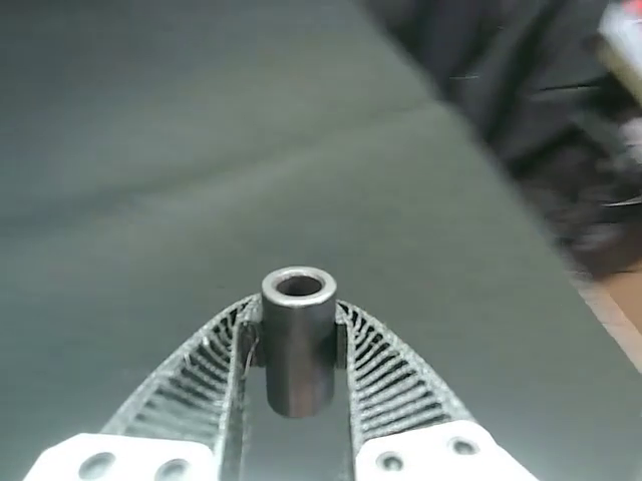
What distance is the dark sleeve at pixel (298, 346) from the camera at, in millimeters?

About 115 mm.

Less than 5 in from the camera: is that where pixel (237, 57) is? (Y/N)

N

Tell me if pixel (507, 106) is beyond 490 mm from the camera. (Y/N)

Y

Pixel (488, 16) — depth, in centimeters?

I'd estimate 53.2 cm.

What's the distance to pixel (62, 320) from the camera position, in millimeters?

Somewhere near 186 mm.

